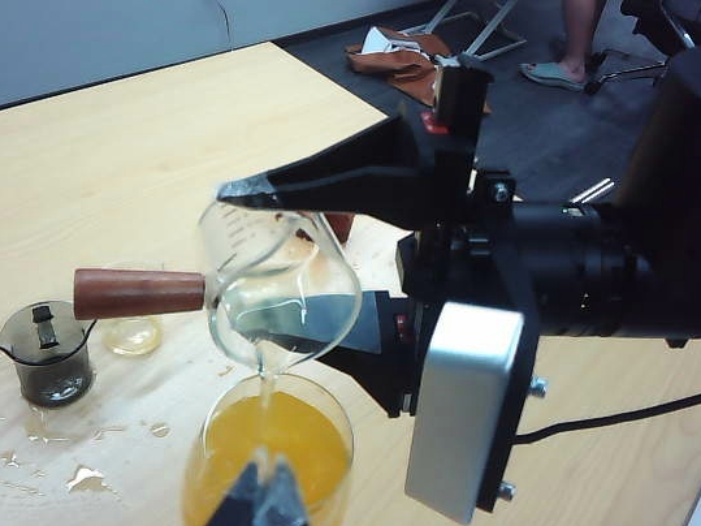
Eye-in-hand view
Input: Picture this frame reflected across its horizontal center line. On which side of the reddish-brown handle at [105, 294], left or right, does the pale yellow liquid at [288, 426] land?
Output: Right
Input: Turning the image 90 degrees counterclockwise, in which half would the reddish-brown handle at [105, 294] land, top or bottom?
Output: Bottom
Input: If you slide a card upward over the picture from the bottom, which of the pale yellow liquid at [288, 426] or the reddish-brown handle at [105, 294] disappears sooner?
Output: The pale yellow liquid
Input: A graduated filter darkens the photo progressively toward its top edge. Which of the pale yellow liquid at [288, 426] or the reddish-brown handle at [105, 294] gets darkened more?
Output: The reddish-brown handle
